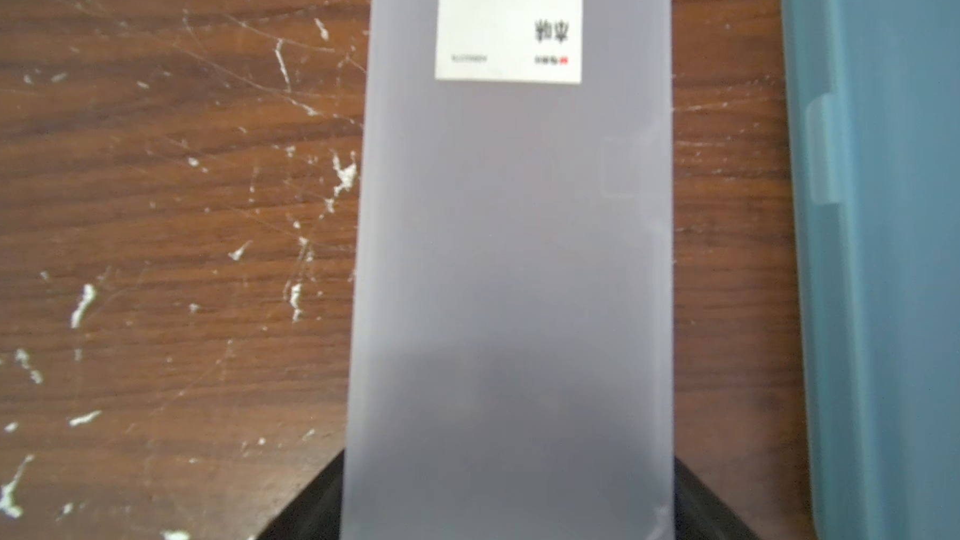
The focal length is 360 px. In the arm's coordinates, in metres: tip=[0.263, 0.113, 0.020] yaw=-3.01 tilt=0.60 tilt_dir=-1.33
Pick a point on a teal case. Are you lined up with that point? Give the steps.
Teal case: at (883, 7)
Spot straight below the gripper: (491, 462)
Error right in the image ≈ 0.100 m
Error up in the image ≈ 0.112 m
Image right, in the arm's axes = (cos(yaw), sin(yaw)) = (cos(-3.01), sin(-3.01)) = (-0.991, -0.131)
Image up, in the arm's axes = (-sin(yaw), cos(yaw)) = (0.131, -0.991)
Move = error right × image right + error up × image up = 0.100 × (-0.991, -0.131) + 0.112 × (0.131, -0.991) = (-0.084, -0.124) m
New position = tip + move = (0.263, 0.113) + (-0.084, -0.124) = (0.179, -0.011) m
Distance to move = √((-0.084)² + (-0.124)²) = 0.150 m
Lined up (within 0.02 m)? 0.150 ≥ 0.02, so no
